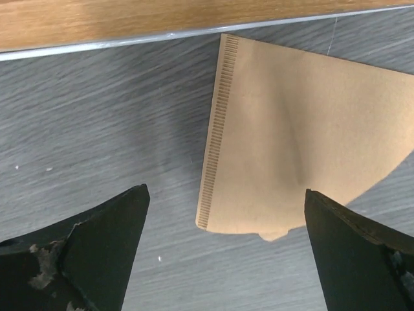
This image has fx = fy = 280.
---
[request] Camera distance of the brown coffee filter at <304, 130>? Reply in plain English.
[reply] About 5.7 inches from the camera.
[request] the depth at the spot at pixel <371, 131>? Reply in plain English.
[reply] The camera is 5.5 inches from the spot at pixel <371, 131>.
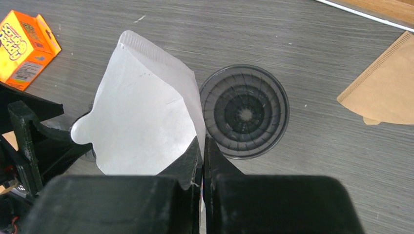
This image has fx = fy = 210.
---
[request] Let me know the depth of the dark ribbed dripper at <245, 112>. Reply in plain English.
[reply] Its depth is about 12.3 inches.
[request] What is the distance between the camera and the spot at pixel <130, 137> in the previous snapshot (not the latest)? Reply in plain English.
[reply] It's 6.5 inches away.
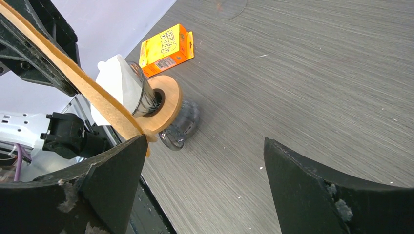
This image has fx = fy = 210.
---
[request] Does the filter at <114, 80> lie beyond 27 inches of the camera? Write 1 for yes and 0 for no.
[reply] 0
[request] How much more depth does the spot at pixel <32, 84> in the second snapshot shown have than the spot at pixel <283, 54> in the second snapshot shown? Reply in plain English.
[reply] by 5.4 inches
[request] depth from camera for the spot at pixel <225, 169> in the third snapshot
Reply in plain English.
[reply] Roughly 15.3 inches.
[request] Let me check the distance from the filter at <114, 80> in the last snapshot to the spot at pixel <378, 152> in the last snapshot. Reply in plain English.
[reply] Around 15.4 inches, point to point.
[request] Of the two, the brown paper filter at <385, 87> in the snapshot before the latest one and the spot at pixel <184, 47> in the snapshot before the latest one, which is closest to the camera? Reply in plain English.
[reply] The brown paper filter at <385, 87> in the snapshot before the latest one sits closer.
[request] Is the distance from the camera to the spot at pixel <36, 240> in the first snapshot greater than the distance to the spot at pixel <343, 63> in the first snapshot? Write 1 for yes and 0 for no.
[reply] 0
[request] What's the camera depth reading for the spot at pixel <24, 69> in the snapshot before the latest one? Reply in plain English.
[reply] 15.9 inches from the camera.
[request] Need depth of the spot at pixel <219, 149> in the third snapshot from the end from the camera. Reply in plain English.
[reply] The camera is 6.2 inches from the spot at pixel <219, 149> in the third snapshot from the end.
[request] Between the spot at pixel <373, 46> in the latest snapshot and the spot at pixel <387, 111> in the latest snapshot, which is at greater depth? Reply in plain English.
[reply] It's the spot at pixel <373, 46> in the latest snapshot.
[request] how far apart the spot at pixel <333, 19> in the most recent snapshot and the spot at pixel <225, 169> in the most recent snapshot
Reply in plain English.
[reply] It's about 14.2 inches.
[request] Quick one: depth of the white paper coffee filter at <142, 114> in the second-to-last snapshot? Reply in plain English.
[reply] It's about 5.7 inches away.
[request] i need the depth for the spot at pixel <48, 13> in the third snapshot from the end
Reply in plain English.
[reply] Approximately 5.4 inches.
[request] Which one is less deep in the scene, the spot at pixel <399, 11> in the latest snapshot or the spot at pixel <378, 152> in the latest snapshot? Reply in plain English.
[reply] I'd say the spot at pixel <378, 152> in the latest snapshot.
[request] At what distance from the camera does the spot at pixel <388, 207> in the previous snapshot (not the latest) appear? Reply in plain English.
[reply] 10.2 inches from the camera.
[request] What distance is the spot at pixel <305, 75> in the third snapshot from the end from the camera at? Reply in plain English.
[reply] It's about 5.3 inches away.
